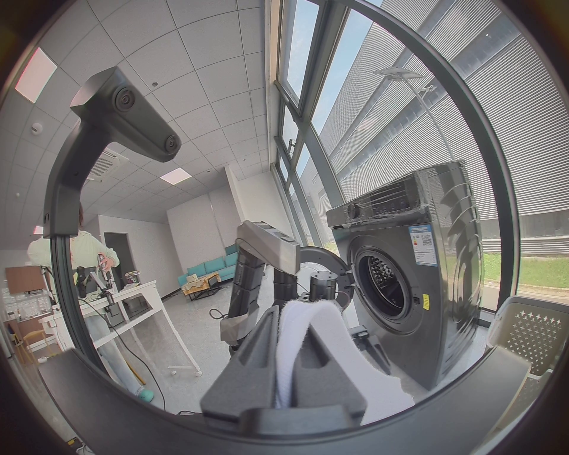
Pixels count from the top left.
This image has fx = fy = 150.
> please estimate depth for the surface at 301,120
1.76 meters
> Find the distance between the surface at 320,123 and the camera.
1.55 meters
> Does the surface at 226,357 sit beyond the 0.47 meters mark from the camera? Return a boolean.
true
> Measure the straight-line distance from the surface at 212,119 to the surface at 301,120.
1.60 meters
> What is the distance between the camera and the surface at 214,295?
3.45 meters
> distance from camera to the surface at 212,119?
2.17 meters
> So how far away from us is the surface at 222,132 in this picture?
2.63 meters
